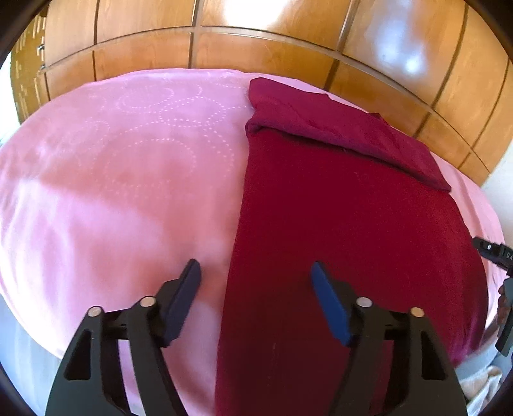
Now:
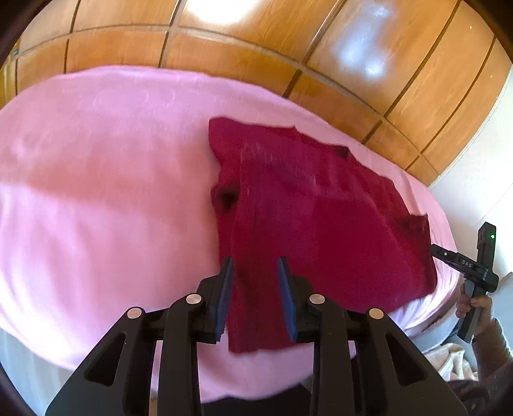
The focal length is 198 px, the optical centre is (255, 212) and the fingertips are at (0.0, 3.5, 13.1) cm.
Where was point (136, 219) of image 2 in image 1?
[129, 213]
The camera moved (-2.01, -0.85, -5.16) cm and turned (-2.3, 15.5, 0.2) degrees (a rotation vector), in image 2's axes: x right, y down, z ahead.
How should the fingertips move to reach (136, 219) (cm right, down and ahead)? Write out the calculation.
In image 1: (129, 213)
Lens distortion: large, but it mostly cancels out here
Without the rotation = (129, 213) rotated by (2.3, -15.5, -0.2) degrees = (35, 205)
Parallax in x = 35 − 136 = -101 px
Pixels from centre = 35 − 255 = -220 px
Depth = (focal length × move right − pixels from centre × move ahead) / parallax = (198 × (-2.01) − (-220) × (-5.16)) / (-101) = (-397.98 − 1135.2) / (-101) = -1533.18 / (-101) = 15.2 cm
Right of the camera ≈ -10.6 cm
Down from the camera ≈ 0.6 cm
From the fingertips = (right, down, depth) − fingertips = (-10.6, 0.6, 15.2) − (0.0, 3.5, 13.1) = (-10.6, -2.9, 2.1) cm
Would closing now pinch that exact spot? no
